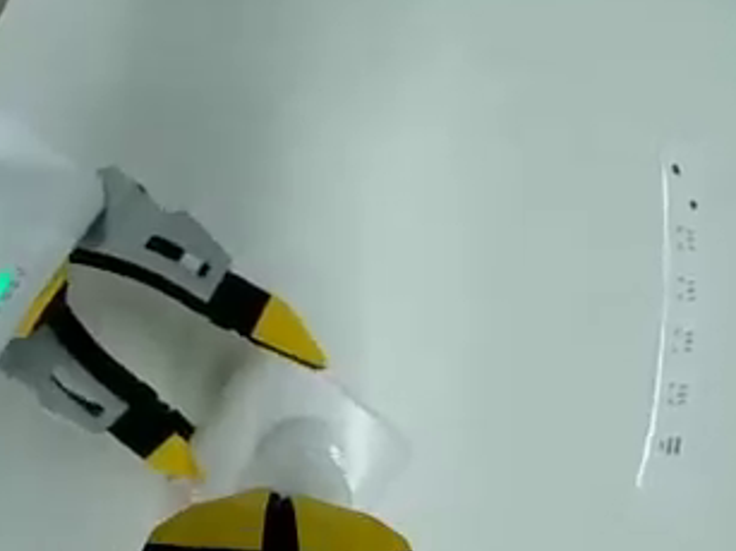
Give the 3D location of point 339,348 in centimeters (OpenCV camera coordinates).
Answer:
(-1.7, 4.5, 31.0)

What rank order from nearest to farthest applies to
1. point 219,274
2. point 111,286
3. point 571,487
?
point 219,274, point 111,286, point 571,487

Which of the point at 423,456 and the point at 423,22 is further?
the point at 423,22

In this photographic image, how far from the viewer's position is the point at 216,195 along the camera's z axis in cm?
31.0

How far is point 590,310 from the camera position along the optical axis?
0.346m

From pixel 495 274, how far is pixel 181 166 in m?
0.220

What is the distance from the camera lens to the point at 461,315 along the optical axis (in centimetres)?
32.7

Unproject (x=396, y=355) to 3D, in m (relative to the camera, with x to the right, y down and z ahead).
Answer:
(0.019, 0.050, 0.316)

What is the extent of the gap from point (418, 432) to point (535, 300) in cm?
11.9

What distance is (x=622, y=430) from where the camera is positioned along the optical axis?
1.114ft

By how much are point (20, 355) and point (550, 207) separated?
0.337m

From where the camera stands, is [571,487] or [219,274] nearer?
[219,274]

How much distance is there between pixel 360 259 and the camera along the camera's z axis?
1.050 ft

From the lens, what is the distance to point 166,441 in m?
0.195

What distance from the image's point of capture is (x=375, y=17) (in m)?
0.350

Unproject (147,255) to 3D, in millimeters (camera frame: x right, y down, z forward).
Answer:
(-82, -8, 177)

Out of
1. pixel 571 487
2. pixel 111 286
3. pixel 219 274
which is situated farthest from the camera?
pixel 571 487

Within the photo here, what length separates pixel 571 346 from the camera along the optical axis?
0.339 m

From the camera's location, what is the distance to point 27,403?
266mm

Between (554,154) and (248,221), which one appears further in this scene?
(554,154)

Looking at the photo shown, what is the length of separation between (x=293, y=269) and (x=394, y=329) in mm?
73

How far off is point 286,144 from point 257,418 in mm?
198

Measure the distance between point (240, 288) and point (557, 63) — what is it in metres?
0.329
